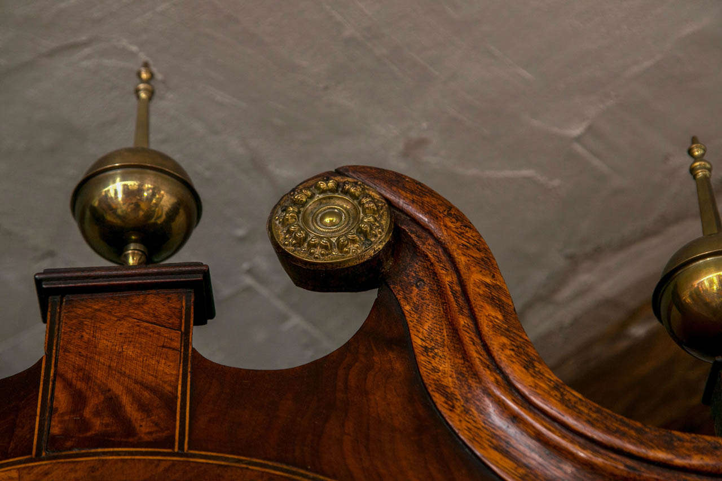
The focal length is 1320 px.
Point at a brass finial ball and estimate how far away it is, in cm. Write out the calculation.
Location: (136, 206)
Edge pixels: (71, 203), (199, 208)
Size in pixels = sqrt((199 - 71)^2 + (208 - 203)^2) = 128 px
Actual size ≈ 6.7 cm
Depth = focal length * actual size / size in pixels = 1320 * 6.7 / 128 = 69.1 cm
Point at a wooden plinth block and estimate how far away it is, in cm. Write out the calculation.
Location: (118, 356)
Edge pixels: (84, 449), (152, 267)
Size in pixels = sqrt((152 - 84)^2 + (449 - 267)^2) = 194 px
Actual size ≈ 9.1 cm
Depth = focal length * actual size / size in pixels = 1320 * 9.1 / 194 = 61.9 cm
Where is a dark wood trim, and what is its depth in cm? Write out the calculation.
Location: (131, 282)
Edge pixels: (35, 279), (210, 285)
Size in pixels = sqrt((210 - 35)^2 + (285 - 279)^2) = 175 px
Actual size ≈ 8.5 cm
Depth = focal length * actual size / size in pixels = 1320 * 8.5 / 175 = 64.1 cm
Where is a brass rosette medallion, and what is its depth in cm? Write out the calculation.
Location: (330, 230)
Edge pixels: (275, 247), (389, 213)
Size in pixels = sqrt((389 - 275)^2 + (247 - 213)^2) = 119 px
Actual size ≈ 6.0 cm
Depth = focal length * actual size / size in pixels = 1320 * 6.0 / 119 = 66.6 cm
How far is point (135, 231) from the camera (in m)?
0.685
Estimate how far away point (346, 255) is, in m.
0.655
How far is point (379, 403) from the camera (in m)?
0.632
